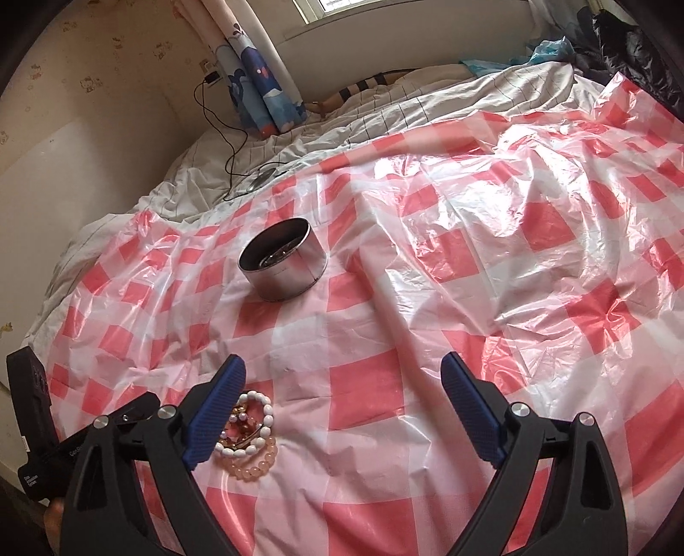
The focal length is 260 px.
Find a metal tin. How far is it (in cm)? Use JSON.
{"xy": [283, 261], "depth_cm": 26.3}
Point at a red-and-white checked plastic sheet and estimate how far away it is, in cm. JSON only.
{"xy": [523, 244], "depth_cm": 19.2}
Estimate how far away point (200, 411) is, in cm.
7.1
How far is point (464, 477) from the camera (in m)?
0.097
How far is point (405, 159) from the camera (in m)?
0.392
